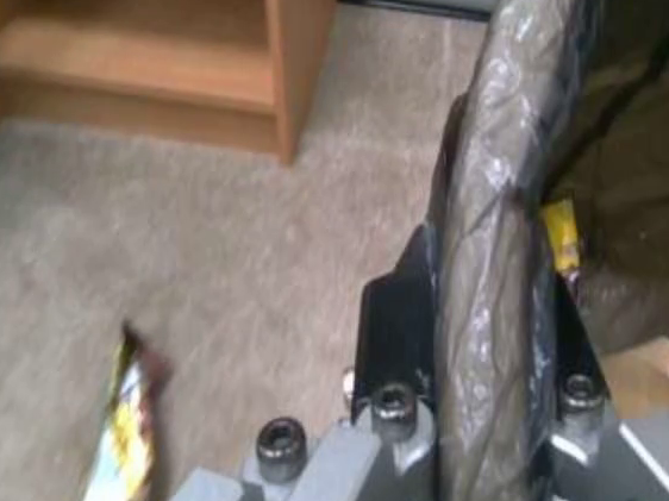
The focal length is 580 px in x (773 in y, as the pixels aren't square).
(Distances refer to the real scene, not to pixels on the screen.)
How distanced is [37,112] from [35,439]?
0.387m

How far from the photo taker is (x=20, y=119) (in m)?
0.815

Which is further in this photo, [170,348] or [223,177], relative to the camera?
[223,177]

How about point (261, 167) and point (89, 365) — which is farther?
point (261, 167)

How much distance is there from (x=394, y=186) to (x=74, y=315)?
369 millimetres

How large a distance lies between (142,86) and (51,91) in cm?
12.9

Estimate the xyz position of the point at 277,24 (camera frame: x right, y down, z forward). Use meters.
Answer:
(-0.058, -0.183, 0.645)

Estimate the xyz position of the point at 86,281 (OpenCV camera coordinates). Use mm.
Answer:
(-260, 25, 660)

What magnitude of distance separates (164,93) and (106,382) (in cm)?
28.3

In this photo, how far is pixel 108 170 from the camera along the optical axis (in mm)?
758

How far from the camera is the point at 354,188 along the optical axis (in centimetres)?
73.3

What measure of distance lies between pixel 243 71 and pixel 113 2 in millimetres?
225

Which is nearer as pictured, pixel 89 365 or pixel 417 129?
pixel 89 365

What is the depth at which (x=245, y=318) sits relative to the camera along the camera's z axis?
63.0cm

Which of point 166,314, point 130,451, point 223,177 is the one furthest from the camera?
point 223,177

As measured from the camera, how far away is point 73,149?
0.778 meters

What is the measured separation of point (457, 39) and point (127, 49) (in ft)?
1.566

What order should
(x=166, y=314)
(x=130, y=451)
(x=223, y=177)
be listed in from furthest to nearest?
(x=223, y=177) > (x=166, y=314) > (x=130, y=451)

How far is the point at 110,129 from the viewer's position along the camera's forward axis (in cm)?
80.3

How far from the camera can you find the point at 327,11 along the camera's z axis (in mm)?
874

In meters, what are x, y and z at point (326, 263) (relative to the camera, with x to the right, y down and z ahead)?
(-0.006, 0.011, 0.668)

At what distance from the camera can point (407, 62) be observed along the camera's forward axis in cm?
87.9

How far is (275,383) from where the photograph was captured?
582mm
